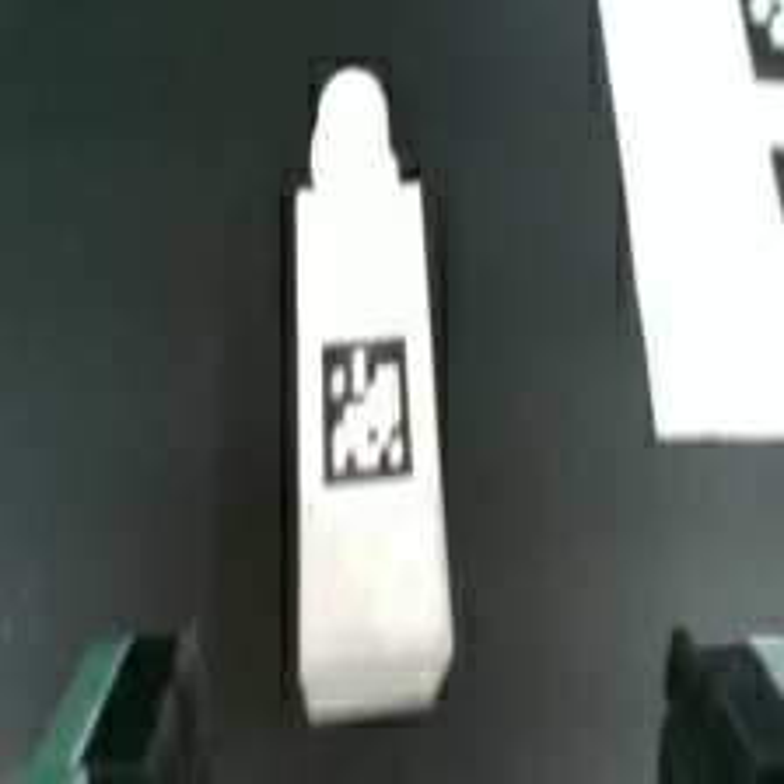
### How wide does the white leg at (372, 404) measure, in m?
about 0.030 meters

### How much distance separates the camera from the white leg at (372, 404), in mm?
about 125 millimeters

